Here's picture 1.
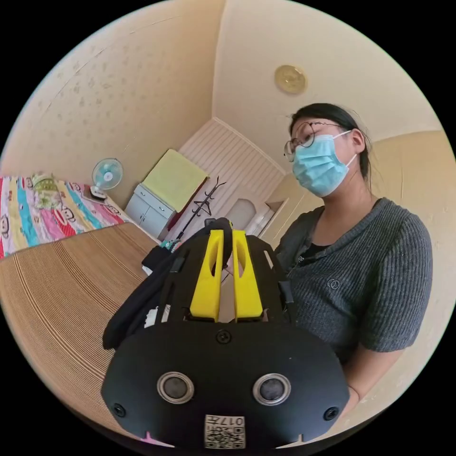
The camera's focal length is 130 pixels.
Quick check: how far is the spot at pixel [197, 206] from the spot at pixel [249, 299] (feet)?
8.7 feet.
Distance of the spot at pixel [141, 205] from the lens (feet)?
6.6 feet.
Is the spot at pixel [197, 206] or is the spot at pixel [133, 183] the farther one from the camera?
The spot at pixel [197, 206].
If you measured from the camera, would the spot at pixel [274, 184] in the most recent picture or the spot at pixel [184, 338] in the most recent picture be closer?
The spot at pixel [184, 338] in the most recent picture.
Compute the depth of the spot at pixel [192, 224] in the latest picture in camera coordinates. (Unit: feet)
8.6 feet.
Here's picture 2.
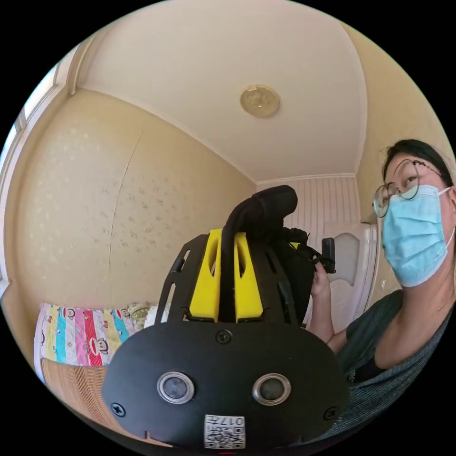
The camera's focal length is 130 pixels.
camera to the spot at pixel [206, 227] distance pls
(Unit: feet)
6.6 feet.
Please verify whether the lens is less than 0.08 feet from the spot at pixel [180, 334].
No.
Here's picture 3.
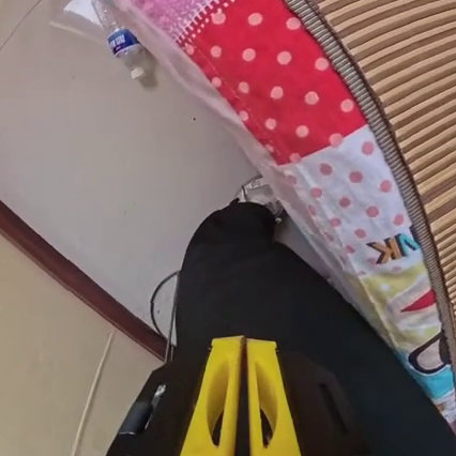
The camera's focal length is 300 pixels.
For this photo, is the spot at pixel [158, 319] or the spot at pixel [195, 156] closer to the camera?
The spot at pixel [195, 156].
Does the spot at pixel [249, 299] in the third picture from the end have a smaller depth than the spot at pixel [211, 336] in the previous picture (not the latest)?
No.
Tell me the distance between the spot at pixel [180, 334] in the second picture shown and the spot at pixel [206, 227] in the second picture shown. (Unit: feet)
6.6 feet.
